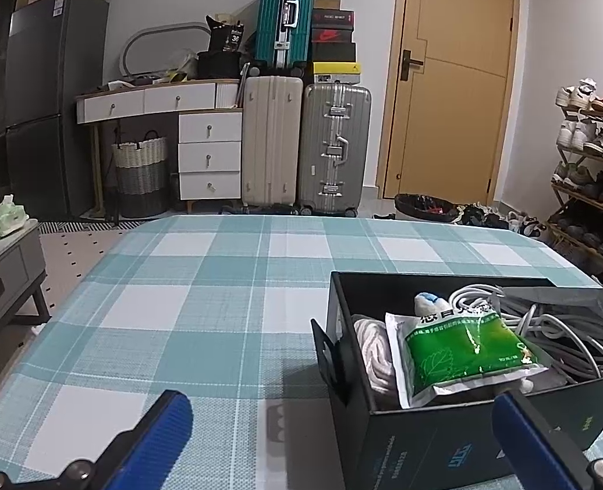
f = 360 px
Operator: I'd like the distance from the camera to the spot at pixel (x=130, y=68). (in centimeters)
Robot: 191 cm
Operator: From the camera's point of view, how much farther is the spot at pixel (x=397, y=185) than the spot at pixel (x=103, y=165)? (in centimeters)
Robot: 46 cm
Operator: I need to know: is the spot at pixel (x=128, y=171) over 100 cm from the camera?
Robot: Yes
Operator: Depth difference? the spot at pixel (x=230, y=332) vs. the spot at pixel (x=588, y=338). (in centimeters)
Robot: 13 cm
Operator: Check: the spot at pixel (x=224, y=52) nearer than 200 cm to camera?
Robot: Yes
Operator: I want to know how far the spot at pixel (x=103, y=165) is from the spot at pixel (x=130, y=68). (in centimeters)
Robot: 64 cm
